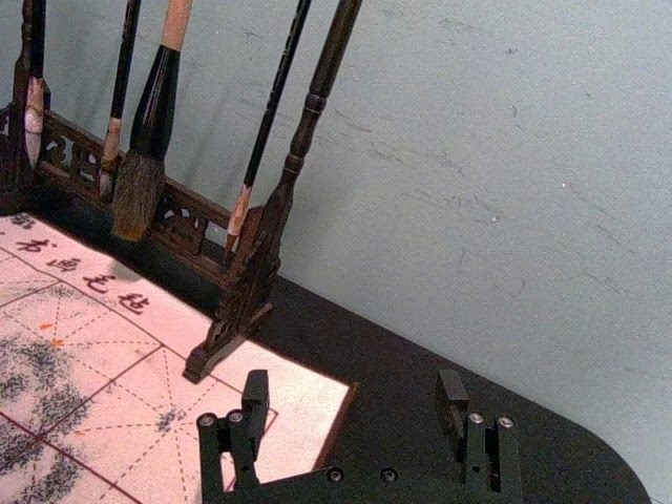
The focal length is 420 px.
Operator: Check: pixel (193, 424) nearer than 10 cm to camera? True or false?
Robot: False
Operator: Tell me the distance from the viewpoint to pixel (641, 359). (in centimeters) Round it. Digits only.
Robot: 37
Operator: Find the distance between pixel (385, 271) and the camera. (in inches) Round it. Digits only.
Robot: 16
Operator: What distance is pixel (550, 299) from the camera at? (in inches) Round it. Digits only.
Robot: 15
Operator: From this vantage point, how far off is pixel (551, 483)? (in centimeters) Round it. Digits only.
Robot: 33
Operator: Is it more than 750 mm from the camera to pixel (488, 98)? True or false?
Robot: False
